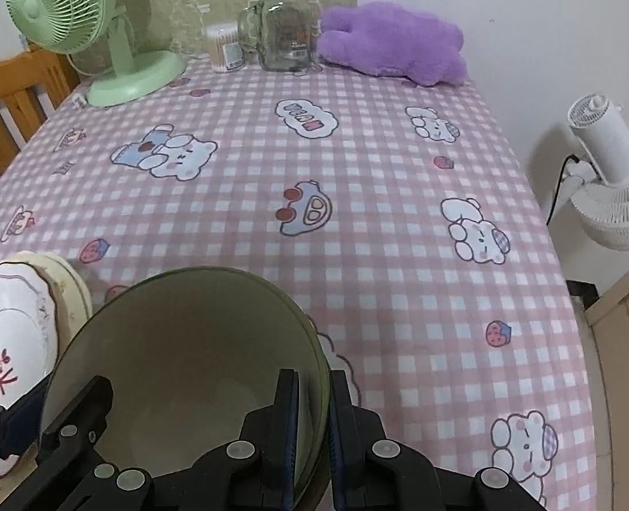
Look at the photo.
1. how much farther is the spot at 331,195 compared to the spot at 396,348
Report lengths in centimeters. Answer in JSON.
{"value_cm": 8.4}
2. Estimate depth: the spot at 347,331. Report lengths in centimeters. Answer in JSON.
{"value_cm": 24.1}
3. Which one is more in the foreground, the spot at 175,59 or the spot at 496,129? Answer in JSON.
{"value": "spot at 496,129"}
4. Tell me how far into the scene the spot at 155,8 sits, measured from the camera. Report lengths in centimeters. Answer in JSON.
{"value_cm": 45.9}
